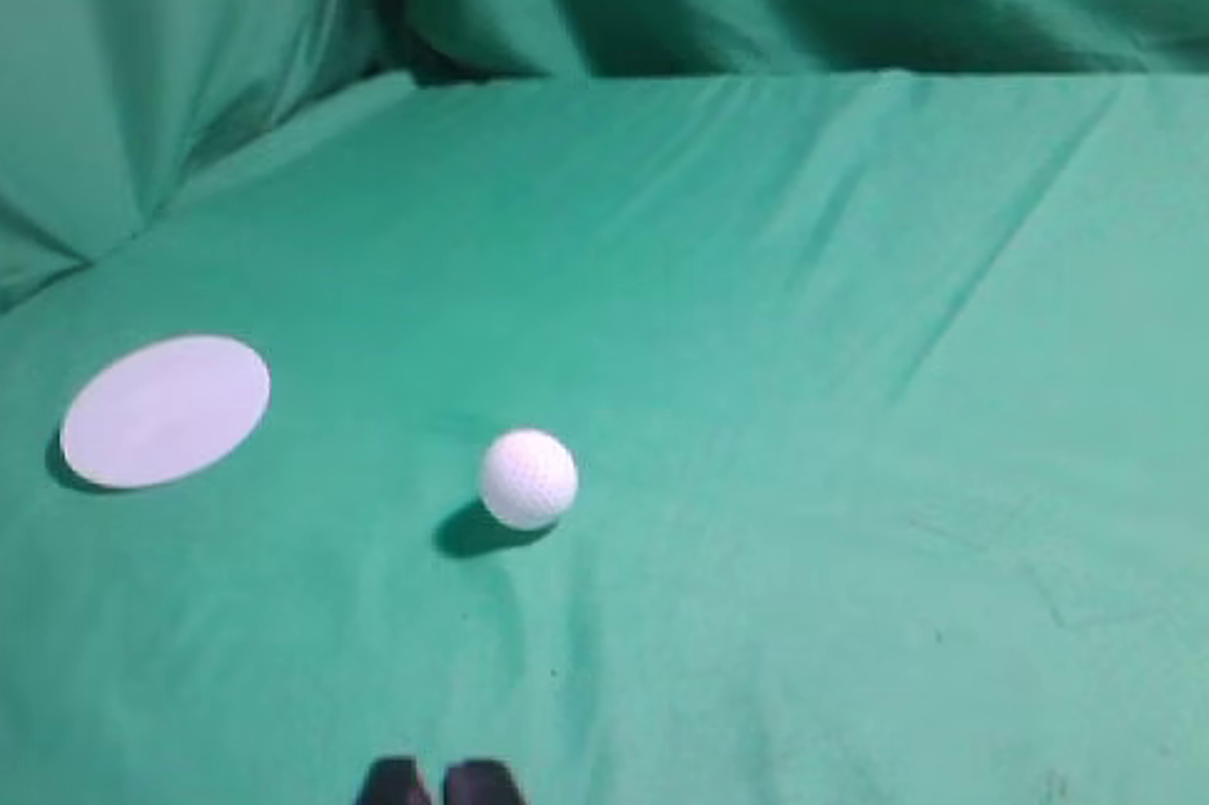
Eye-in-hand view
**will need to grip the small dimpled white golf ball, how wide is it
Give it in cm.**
3.9

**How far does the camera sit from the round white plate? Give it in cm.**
69.3

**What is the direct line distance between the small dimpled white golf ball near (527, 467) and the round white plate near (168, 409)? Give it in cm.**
27.5

